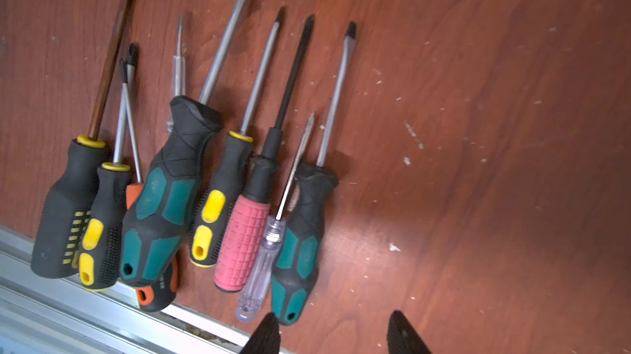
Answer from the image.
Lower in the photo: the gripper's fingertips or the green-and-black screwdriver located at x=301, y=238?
In the photo, the gripper's fingertips appear lower than the green-and-black screwdriver located at x=301, y=238.
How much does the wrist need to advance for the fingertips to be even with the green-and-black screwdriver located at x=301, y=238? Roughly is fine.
Close to 6 cm.
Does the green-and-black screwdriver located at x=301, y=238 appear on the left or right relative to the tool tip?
Left, that's it.
